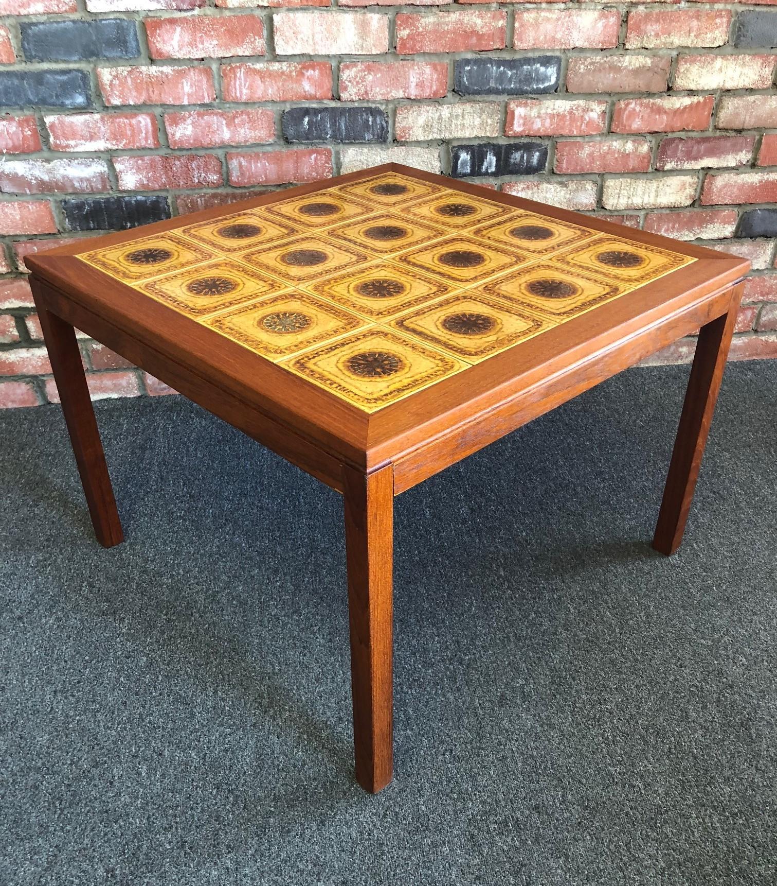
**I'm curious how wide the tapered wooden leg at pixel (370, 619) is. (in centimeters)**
5.3

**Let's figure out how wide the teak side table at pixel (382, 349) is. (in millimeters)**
831

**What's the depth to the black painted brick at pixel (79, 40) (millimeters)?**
2188

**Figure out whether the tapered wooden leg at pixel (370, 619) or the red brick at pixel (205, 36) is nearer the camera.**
tapered wooden leg

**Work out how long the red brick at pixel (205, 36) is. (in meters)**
0.200

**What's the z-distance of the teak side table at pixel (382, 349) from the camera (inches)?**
64.3

